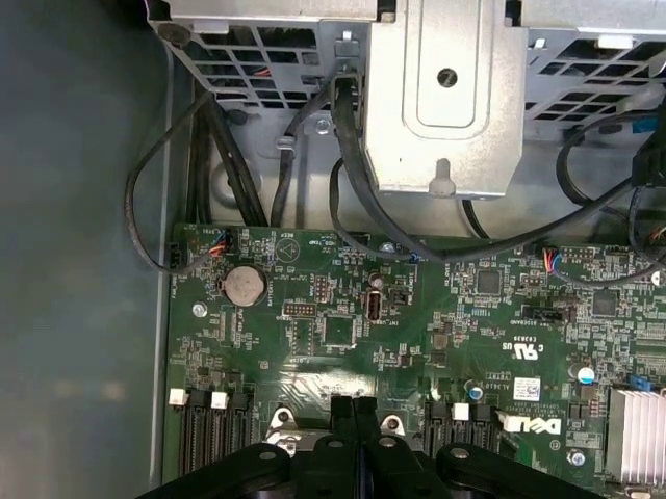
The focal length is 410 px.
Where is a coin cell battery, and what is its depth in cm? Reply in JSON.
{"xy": [245, 282], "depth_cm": 20.6}
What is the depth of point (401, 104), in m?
0.127
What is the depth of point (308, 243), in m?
0.211
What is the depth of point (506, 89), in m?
0.126
